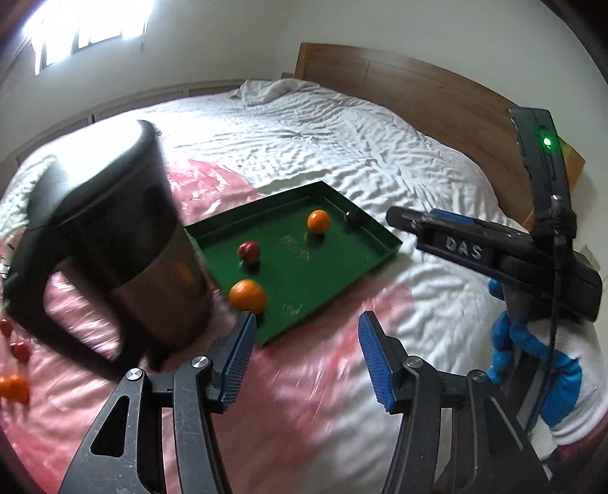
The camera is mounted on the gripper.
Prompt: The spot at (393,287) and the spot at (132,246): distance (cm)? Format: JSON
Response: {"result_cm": 33.8}

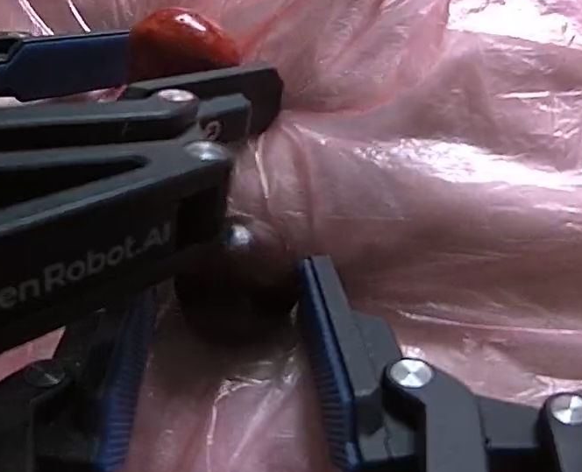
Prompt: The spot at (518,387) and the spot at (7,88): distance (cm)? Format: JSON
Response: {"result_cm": 14.4}

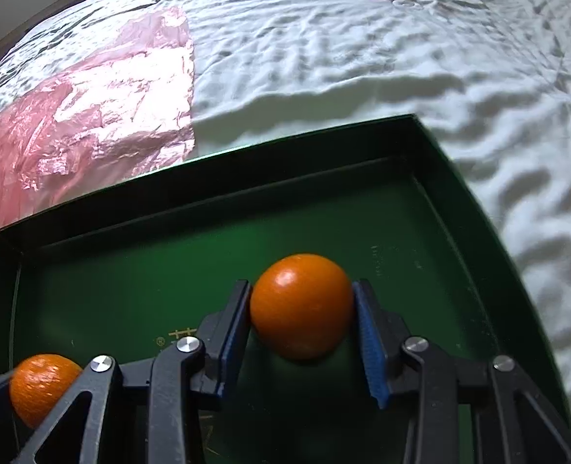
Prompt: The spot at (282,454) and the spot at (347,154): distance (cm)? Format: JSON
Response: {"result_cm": 16.0}

